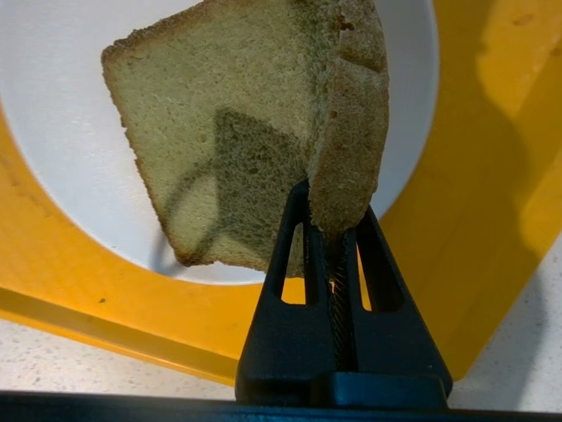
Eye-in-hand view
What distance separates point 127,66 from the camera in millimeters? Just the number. 164
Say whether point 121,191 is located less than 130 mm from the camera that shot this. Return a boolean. false
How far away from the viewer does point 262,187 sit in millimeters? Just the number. 161
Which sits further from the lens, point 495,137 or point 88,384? point 88,384
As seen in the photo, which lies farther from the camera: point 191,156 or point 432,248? point 432,248
